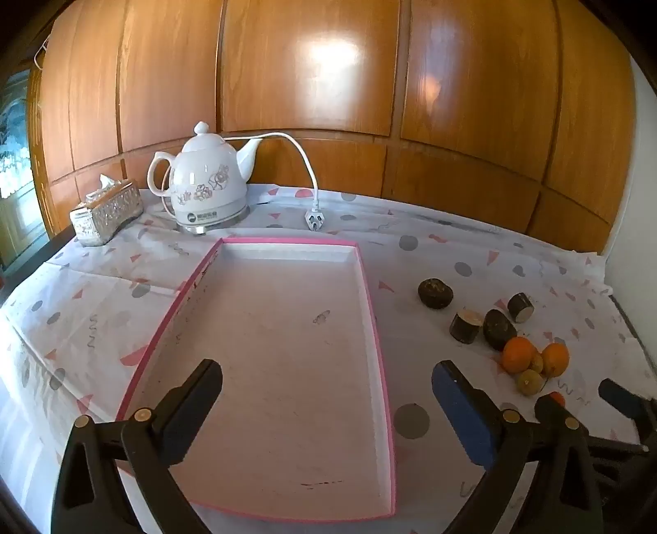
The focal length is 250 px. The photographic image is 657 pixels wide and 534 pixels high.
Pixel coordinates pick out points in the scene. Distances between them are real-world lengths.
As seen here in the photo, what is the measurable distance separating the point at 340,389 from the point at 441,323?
0.475 feet

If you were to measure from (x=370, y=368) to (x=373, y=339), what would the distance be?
0.96 inches

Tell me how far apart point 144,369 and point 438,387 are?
0.674 ft

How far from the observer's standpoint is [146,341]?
0.682 feet

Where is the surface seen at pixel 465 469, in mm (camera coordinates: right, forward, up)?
(105, 130, -138)

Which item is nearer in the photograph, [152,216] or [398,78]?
[398,78]

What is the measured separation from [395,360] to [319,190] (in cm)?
37.9

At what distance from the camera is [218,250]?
31.1cm

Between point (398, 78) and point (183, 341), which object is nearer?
point (183, 341)

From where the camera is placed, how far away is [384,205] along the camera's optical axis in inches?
19.29

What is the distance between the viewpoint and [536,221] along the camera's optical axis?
45.0 cm

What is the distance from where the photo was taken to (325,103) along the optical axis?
0.403m

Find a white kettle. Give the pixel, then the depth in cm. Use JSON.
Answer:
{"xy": [209, 185], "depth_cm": 36.0}

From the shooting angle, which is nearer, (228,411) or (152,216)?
(228,411)

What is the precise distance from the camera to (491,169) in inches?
16.39

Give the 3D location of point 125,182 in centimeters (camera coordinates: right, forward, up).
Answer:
(-47.5, 41.9, 24.5)

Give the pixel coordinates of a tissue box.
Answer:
[106,212]

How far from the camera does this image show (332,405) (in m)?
0.175

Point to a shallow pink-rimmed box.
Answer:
(371, 304)

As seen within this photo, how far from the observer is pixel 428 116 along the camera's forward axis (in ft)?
1.261
